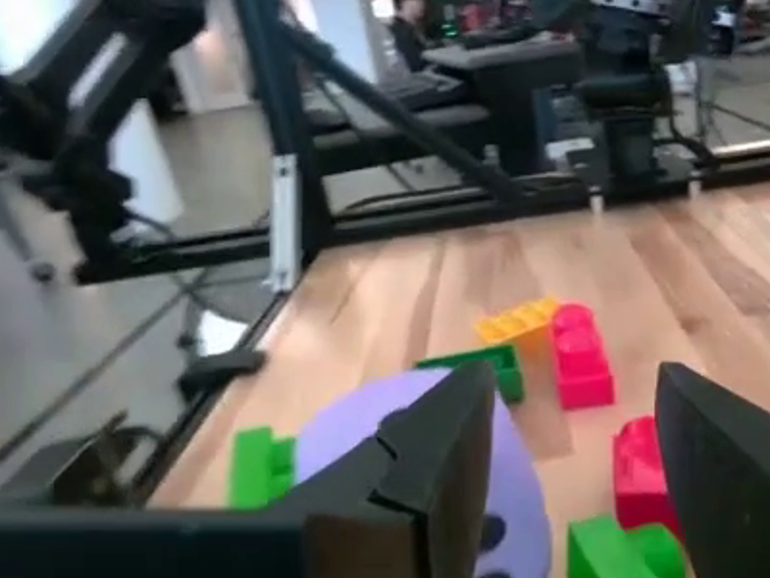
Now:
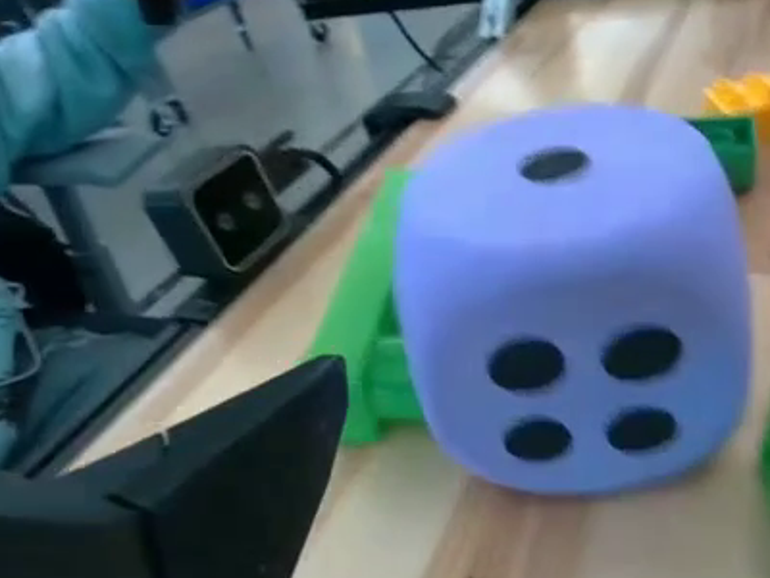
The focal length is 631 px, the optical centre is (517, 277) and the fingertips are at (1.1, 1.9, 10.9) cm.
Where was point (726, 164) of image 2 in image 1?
[501, 385]
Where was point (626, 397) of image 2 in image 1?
[477, 568]
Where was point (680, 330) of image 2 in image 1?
[503, 514]
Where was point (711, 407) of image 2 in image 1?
[530, 562]
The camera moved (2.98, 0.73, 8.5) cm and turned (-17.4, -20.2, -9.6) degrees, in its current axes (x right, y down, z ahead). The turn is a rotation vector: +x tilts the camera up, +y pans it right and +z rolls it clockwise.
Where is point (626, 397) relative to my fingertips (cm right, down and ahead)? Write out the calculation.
In image 1: (477, 568)
Lens distortion: small
With the camera's turn undone = (477, 568) rotated by (17.4, 20.2, 9.6) degrees = (668, 371)
Parallax in x = 668 − 626 = 42 px
Pixels from centre = 668 − 517 = 151 px
Depth = (focal length × move right − pixels from centre × move ahead) / parallax = (631 × 2.98 − 151 × 8.5) / 42 = (1880.38 − 1283.5) / 42 = 596.88 / 42 = 14.2 cm
Right of the camera = (x − centre x) × depth / focal length = (626 − 517) × 14.2 / 631 = 2.5 cm
Down from the camera = (y − centre y) × depth / focal length = (397 − 277) × 14.2 / 631 = 2.7 cm
Offset = (right, down, depth) − fingertips = (2.5, 2.7, 14.2) − (1.1, 1.9, 10.9) = (1.4, 0.8, 3.3) cm
Is that point where the fingertips would close? no
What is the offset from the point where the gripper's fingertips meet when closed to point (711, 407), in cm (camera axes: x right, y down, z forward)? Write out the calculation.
In image 1: (530, 562)
Lens distortion: small, but the shift is too small to rely on once the turn is undone
Depth ≈ 14.7 cm
Right of the camera = (x − centre x) × depth / focal length = (711 − 517) × 14.7 / 631 = 4.5 cm
Down from the camera = (y − centre y) × depth / focal length = (407 − 277) × 14.7 / 631 = 3.0 cm
Offset = (right, down, depth) − fingertips = (4.5, 3.0, 14.7) − (1.1, 1.9, 10.9) = (3.4, 1.1, 3.8) cm
Is that point where the fingertips would close? no
